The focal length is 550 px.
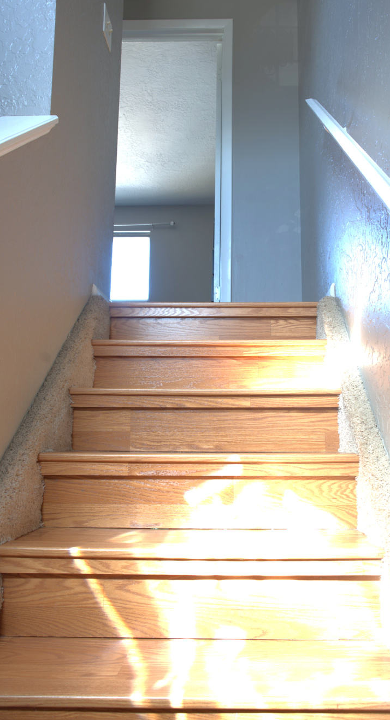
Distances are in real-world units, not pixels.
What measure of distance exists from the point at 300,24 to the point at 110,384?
255cm

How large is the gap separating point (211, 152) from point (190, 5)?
2.42m

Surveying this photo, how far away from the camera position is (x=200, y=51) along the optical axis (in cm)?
412

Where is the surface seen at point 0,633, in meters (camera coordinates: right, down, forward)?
(-0.38, 0.53, 1.06)

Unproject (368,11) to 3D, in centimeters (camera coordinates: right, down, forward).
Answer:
(47, -95, 149)

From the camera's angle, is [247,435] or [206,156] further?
[206,156]

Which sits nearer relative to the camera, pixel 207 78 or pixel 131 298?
pixel 207 78

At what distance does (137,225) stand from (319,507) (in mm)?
6113

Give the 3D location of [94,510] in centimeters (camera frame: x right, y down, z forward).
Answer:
(-24, 36, 131)

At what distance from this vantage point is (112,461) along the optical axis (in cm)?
131

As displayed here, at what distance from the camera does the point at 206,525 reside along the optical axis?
1279mm

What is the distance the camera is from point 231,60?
10.9 ft

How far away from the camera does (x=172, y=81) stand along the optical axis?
450 centimetres

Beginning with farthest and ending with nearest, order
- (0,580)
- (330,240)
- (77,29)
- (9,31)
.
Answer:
(330,240) → (77,29) → (9,31) → (0,580)

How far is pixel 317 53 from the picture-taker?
249 centimetres

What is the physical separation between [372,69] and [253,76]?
2109 mm

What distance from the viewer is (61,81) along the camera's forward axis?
5.12ft

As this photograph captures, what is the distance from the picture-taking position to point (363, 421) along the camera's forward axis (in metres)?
1.34

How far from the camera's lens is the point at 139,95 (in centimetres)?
471

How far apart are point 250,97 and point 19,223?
2493mm

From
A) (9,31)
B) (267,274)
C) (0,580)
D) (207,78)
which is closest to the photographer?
(0,580)

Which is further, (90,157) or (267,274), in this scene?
(267,274)

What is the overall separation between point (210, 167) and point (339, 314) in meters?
4.70
